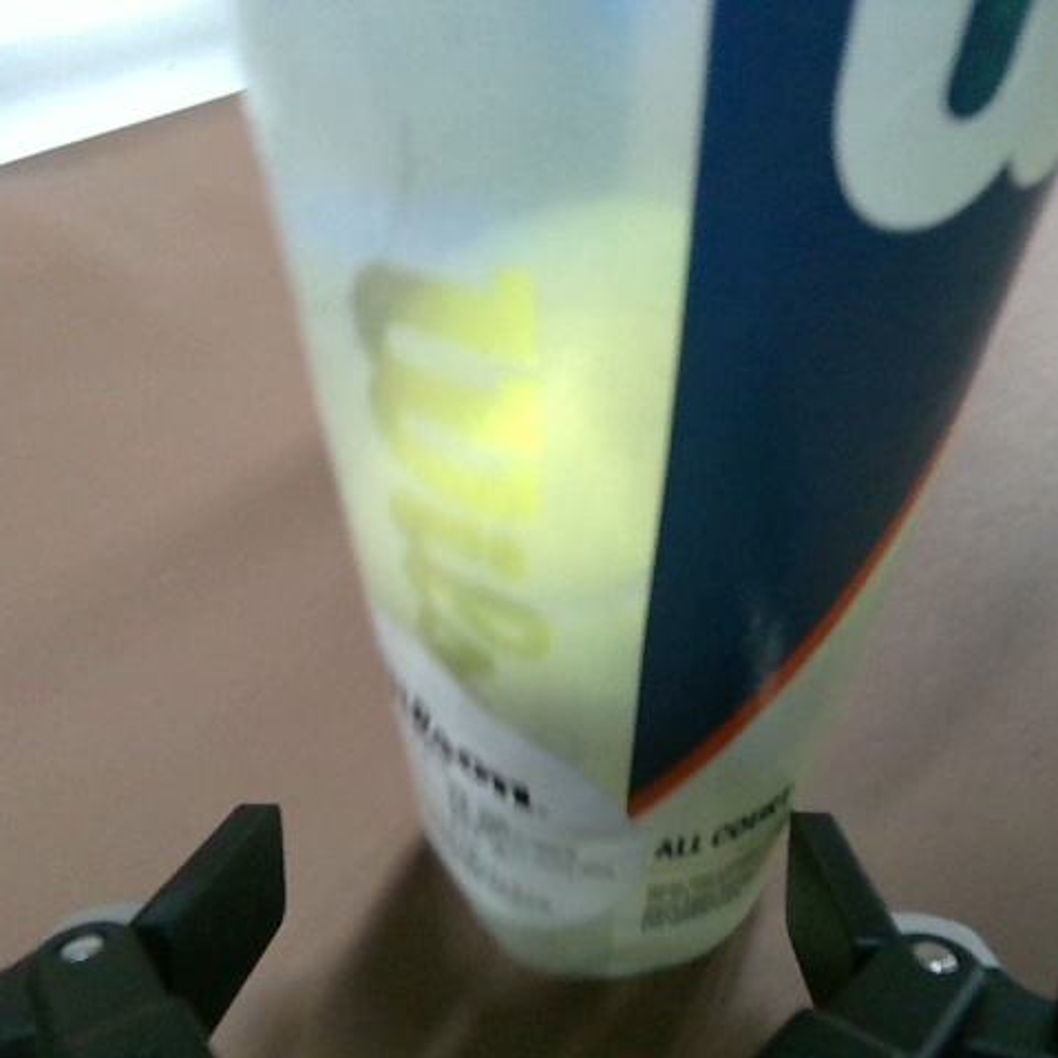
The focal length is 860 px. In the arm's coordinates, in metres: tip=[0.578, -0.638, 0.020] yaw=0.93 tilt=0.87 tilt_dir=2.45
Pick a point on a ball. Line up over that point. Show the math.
Ball: pixel (562, 310)
Going straight down, the gripper lands at: (536, 863)
Gap right in the image ≈ 0.003 m
Gap up in the image ≈ -0.005 m, after correcting for the viewing angle (in raw pixels, the point is above the landing spot)
Image right, in the arm's axes = (cos(yaw), sin(yaw)) = (cos(0.93), sin(0.93)) = (0.598, 0.802)
Image up, in the arm's axes = (-sin(yaw), cos(yaw)) = (-0.802, 0.598)
Move = gap right × image right + gap up × image up = 0.003 × (0.598, 0.802) + (-0.005) × (-0.802, 0.598) = (0.006, -0.001) m
Goal = tip + move = (0.578, -0.638) + (0.006, -0.001) = (0.584, -0.639) m
Length of the move = √(0.006² + (-0.001)²) = 0.006 m
Lined up before the move (within 0.02 m)? 0.006 < 0.02, so yes
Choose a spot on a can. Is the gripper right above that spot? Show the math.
Can: pixel (606, 487)
Going straight down, the gripper lands at: (536, 863)
Gap right in the image ≈ 0.008 m
Gap up in the image ≈ -0.008 m, after correcting for the viewing angle (in raw pixels, the point is above the landing spot)
Image right, in the arm's axes = (cos(yaw), sin(yaw)) = (cos(0.93), sin(0.93)) = (0.598, 0.802)
Image up, in the arm's axes = (-sin(yaw), cos(yaw)) = (-0.802, 0.598)
Move = gap right × image right + gap up × image up = 0.008 × (0.598, 0.802) + (-0.008) × (-0.802, 0.598) = (0.011, 0.002) m
Goal = tip + move = (0.578, -0.638) + (0.011, 0.002) = (0.589, -0.636) m
Length of the move = √(0.011² + 0.002²) = 0.011 m
Lined up (within 0.02 m)? 0.011 < 0.02, so yes
